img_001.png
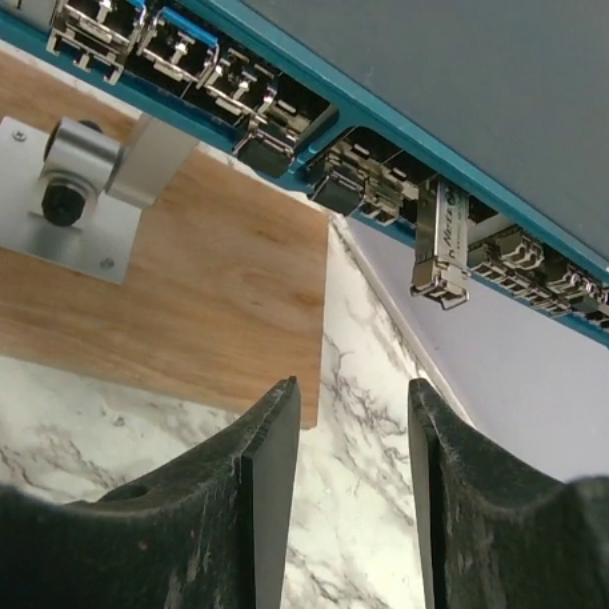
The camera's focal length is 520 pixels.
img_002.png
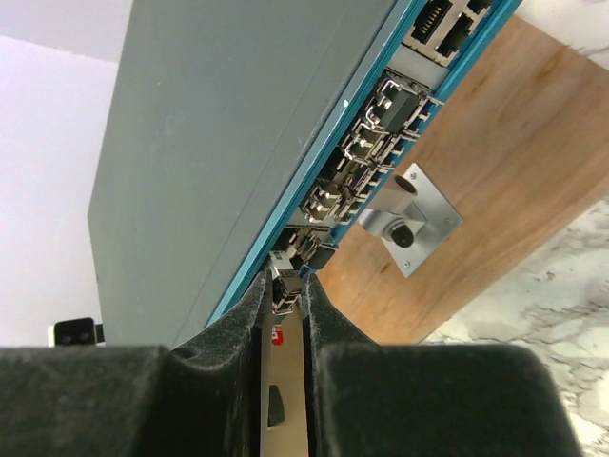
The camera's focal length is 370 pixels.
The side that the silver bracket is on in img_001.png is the left.
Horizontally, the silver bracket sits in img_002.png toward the right.
